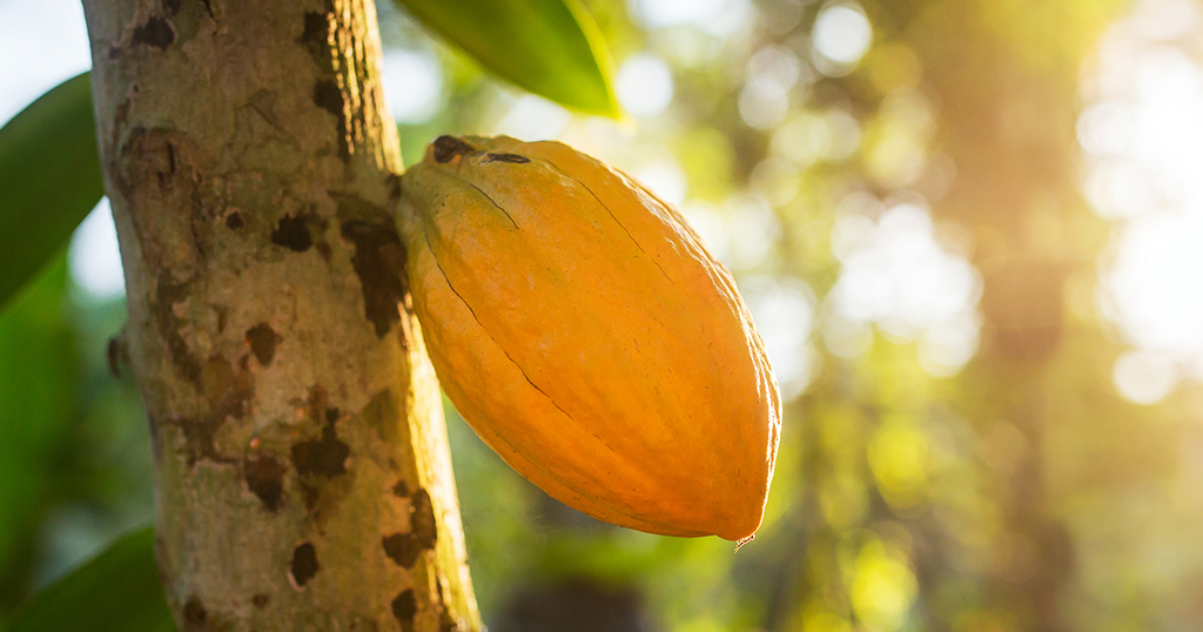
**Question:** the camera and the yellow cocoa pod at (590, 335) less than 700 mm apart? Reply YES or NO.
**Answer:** YES

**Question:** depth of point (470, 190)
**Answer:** about 332 mm

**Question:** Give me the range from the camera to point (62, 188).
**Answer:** about 438 mm

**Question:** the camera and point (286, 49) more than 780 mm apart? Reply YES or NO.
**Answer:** NO

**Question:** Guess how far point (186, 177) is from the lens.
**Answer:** about 321 mm

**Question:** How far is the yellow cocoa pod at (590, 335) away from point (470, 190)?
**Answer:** about 80 mm

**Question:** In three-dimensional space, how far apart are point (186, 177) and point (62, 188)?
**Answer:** about 166 mm

